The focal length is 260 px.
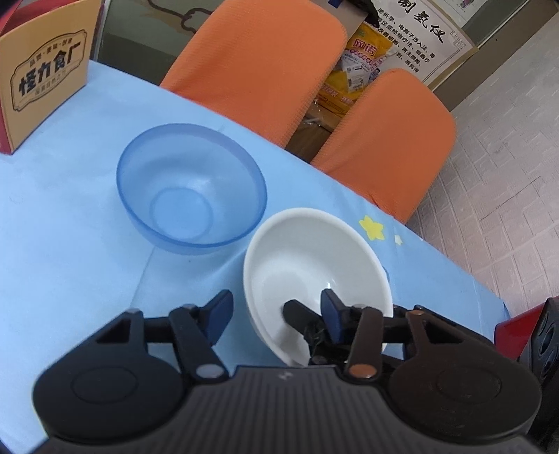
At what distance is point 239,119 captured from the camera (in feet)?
2.100

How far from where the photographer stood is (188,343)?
7.2cm

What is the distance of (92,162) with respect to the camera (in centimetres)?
15.8

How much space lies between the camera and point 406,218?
0.826 metres

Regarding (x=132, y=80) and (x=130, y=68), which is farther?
(x=130, y=68)

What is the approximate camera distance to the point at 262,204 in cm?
17.3

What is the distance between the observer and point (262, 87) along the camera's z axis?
0.582 meters

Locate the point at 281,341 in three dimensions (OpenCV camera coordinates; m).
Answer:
(-0.005, 0.071, 0.161)

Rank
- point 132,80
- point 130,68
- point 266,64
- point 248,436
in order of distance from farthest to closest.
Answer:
point 130,68
point 266,64
point 132,80
point 248,436

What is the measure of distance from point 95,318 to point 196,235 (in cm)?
9.4

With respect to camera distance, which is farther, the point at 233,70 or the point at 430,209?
the point at 430,209

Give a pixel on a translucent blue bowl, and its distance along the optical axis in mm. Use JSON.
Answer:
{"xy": [192, 192], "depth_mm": 198}

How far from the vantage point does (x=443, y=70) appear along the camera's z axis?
84.0 centimetres

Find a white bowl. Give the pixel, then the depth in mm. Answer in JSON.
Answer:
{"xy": [314, 258], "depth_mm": 204}

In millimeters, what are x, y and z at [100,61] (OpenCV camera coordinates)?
(-1076, -971, 942)

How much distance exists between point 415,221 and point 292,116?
0.655m

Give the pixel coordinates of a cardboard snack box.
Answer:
[45,80]

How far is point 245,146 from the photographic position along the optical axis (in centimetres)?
25.5

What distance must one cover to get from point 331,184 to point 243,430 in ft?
0.942

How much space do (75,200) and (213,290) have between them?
12.3cm
